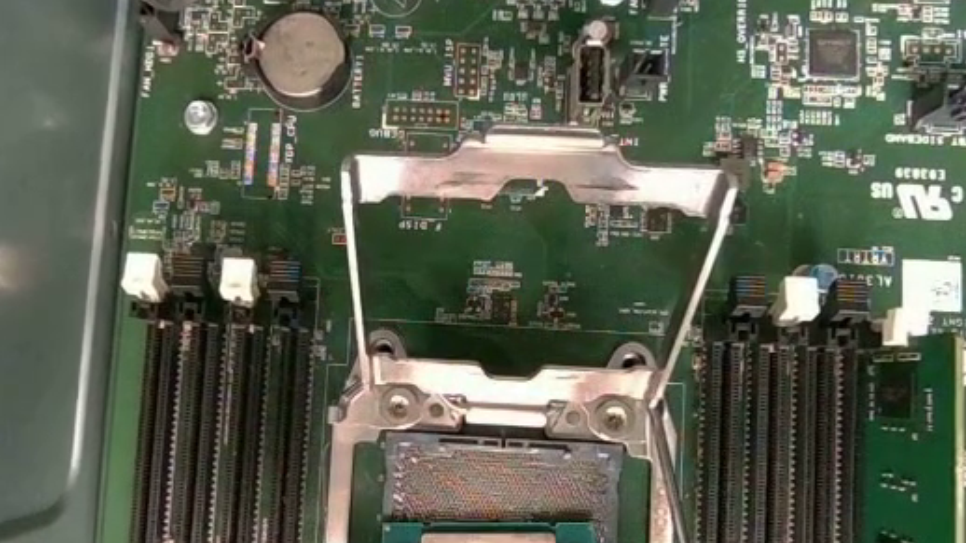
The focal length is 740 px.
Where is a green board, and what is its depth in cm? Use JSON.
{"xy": [869, 196], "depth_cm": 16.6}
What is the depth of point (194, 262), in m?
0.15
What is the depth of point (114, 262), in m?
0.17
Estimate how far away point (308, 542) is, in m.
0.16
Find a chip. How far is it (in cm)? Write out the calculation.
Position in the image: (832, 47)
Endpoints: (808, 53), (858, 53)
Size in the image = 858 − 808 = 50 px
Real size ≈ 1.2 cm
Depth = focal length × real size ÷ size in the image = 740 × 1.2 ÷ 50 = 17.8 cm
